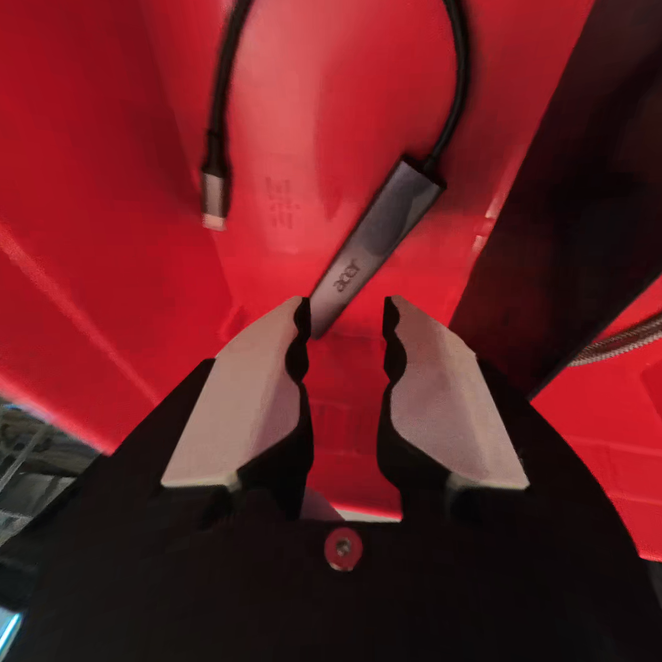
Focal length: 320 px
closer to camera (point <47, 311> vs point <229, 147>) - Point <47, 311>
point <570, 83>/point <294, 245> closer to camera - Point <570, 83>
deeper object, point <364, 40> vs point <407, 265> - Point <407, 265>
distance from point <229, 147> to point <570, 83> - 119 mm
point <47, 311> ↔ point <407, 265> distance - 141 mm
